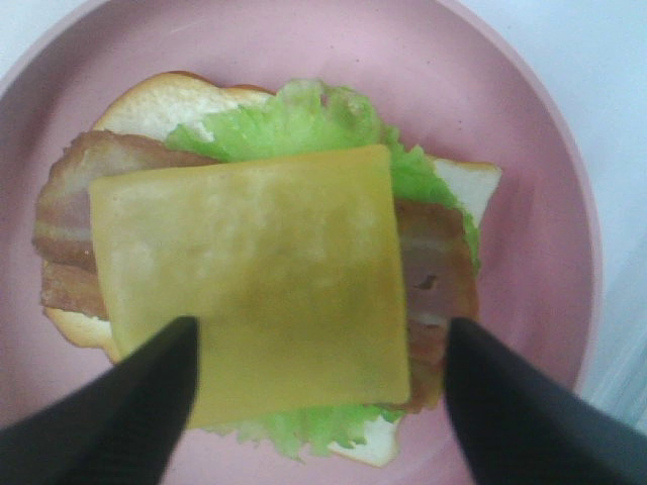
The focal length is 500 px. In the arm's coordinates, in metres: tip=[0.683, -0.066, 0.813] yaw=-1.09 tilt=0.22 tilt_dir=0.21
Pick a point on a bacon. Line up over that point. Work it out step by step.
Bacon: at (97, 154)
Where the gripper would land: (320, 334)
Offset right in the picture ~ -0.063 m
Offset up in the picture ~ 0.046 m
Picture right, in the arm's axes = (cos(yaw), sin(yaw)) = (cos(-1.09), sin(-1.09)) = (0.462, -0.887)
Picture up, in the arm's axes = (-sin(yaw), cos(yaw)) = (0.887, 0.462)
Move = offset right * picture right + offset up * picture up = -0.063 * (0.462, -0.887) + 0.046 * (0.887, 0.462) = (0.012, 0.077) m
New position = tip + move = (0.683, -0.066) + (0.012, 0.077) = (0.695, 0.011) m
Length of the move = sqrt(0.012**2 + 0.077**2) = 0.078 m
Lined up to begin with (within 0.02 m)? 0.078 >= 0.02, so no
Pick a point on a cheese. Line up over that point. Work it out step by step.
Cheese: at (277, 250)
Where the gripper would land: (320, 334)
Offset right in the picture ~ -0.011 m
Offset up in the picture ~ 0.023 m
Picture right, in the arm's axes = (cos(yaw), sin(yaw)) = (cos(-1.09), sin(-1.09)) = (0.462, -0.887)
Picture up, in the arm's axes = (-sin(yaw), cos(yaw)) = (0.887, 0.462)
Move = offset right * picture right + offset up * picture up = -0.011 * (0.462, -0.887) + 0.023 * (0.887, 0.462) = (0.015, 0.020) m
New position = tip + move = (0.683, -0.066) + (0.015, 0.020) = (0.698, -0.046) m
Length of the move = sqrt(0.015**2 + 0.020**2) = 0.025 m
Lined up to begin with (within 0.02 m)? 0.025 >= 0.02, so no
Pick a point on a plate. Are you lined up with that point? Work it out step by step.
Plate: at (441, 76)
Where the gripper would land: (320, 334)
Offset right in the picture ~ 0.046 m
Offset up in the picture ~ 0.074 m
Picture right, in the arm's axes = (cos(yaw), sin(yaw)) = (cos(-1.09), sin(-1.09)) = (0.462, -0.887)
Picture up, in the arm's axes = (-sin(yaw), cos(yaw)) = (0.887, 0.462)
Move = offset right * picture right + offset up * picture up = 0.046 * (0.462, -0.887) + 0.074 * (0.887, 0.462) = (0.087, -0.007) m
New position = tip + move = (0.683, -0.066) + (0.087, -0.007) = (0.770, -0.073) m
Length of the move = sqrt(0.087**2 + (-0.007)**2) = 0.087 m
Lined up (within 0.02 m)? 0.087 >= 0.02, so no
